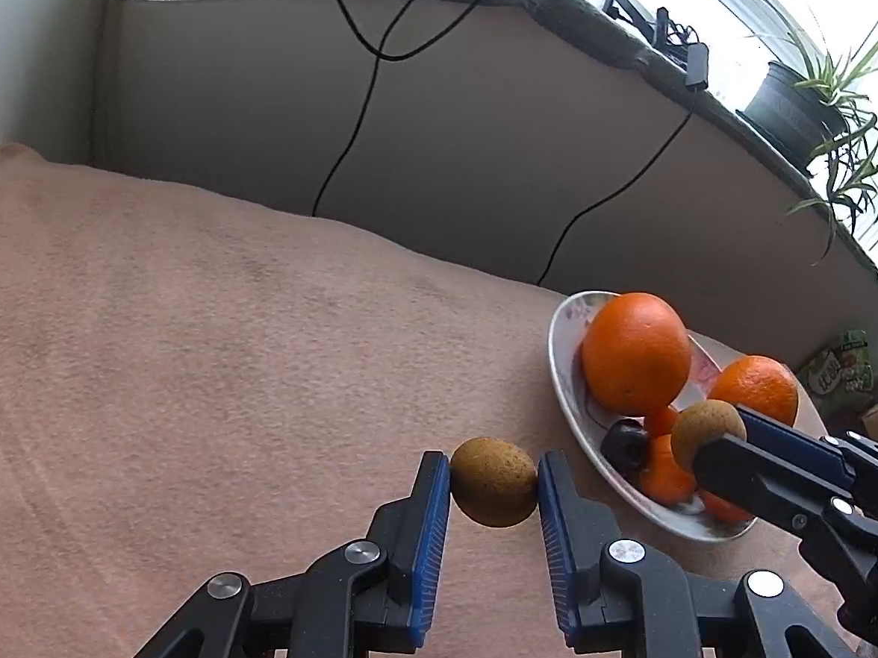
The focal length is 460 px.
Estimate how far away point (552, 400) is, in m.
0.259
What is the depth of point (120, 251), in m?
0.174
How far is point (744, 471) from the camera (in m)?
0.118
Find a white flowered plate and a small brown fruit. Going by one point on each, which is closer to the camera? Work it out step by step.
White flowered plate: at (699, 520), depth ~ 21.9 cm
Small brown fruit: at (493, 476), depth ~ 12.3 cm
Compare the depths: 12.3 < 21.9
Answer: small brown fruit
